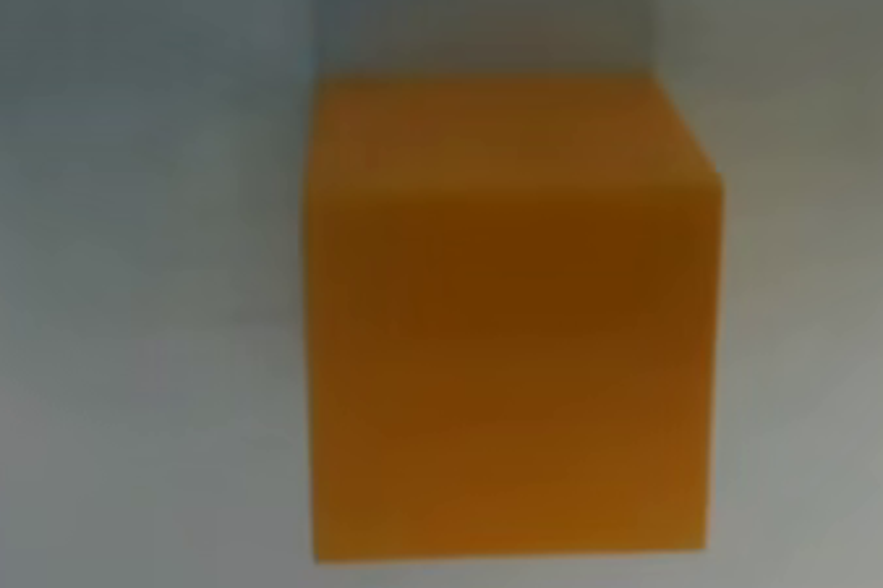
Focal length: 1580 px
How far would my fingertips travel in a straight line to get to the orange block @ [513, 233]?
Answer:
3.6 cm
